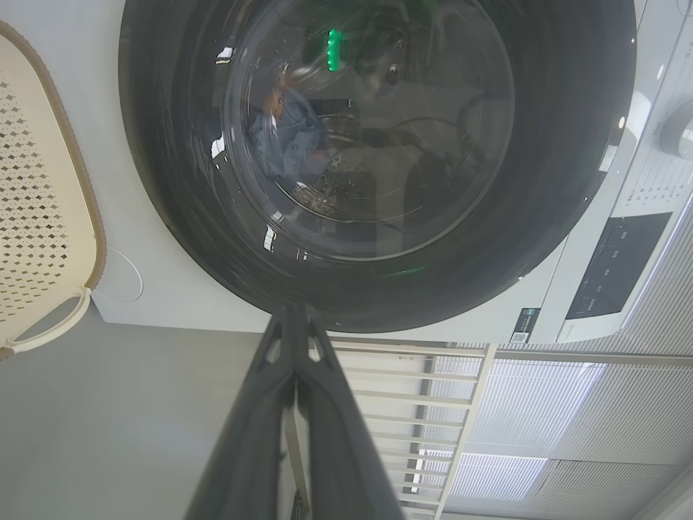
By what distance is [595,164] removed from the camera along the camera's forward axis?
34.1 centimetres

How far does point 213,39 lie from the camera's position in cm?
30.6

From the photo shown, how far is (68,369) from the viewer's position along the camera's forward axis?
0.493 metres

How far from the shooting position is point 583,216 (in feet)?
1.311

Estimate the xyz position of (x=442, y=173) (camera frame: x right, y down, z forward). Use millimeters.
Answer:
(104, -94, 397)

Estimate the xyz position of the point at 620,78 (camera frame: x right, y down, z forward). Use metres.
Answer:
(0.221, -0.147, 0.298)

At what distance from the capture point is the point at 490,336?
50.2 cm

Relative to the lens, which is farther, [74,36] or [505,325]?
[505,325]

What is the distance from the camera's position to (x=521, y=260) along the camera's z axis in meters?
0.397

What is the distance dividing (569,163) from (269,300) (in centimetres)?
34.2

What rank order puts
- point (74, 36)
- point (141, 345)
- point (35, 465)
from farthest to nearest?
point (141, 345) > point (35, 465) > point (74, 36)

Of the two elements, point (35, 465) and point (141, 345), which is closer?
point (35, 465)

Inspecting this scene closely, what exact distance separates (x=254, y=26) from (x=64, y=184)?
276 millimetres

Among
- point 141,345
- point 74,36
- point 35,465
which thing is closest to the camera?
point 74,36

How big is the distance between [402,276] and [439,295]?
0.048 m

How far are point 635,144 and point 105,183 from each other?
0.575 meters

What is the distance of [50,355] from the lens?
0.458 metres

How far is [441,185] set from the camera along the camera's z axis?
40.0 cm

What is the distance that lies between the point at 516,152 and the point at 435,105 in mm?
95

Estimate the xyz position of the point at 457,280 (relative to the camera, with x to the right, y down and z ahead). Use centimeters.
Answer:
(12.5, 2.4, 41.9)

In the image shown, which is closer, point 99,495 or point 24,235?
point 24,235

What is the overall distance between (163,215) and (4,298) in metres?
0.192

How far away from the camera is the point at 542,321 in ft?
1.594
